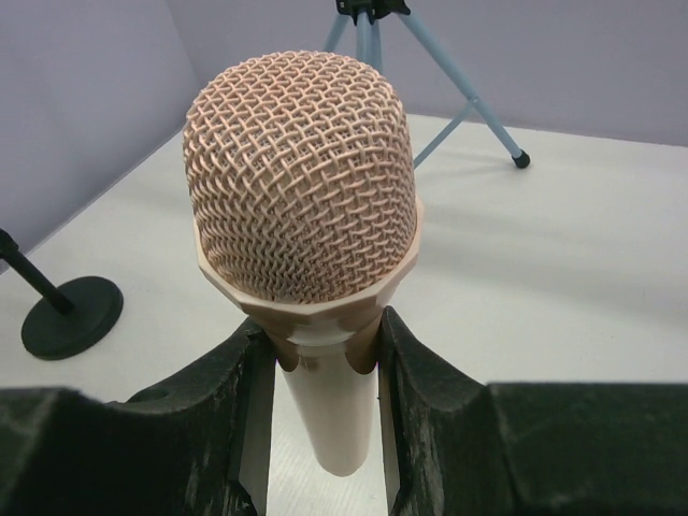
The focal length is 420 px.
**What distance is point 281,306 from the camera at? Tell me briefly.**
Along the camera's viewing axis, point 281,306 is 8.8 cm out.

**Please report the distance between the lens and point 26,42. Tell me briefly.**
Judging by eye, point 26,42 is 59.7 cm from the camera.

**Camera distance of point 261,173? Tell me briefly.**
The range from the camera to point 261,173 is 7.2 cm.

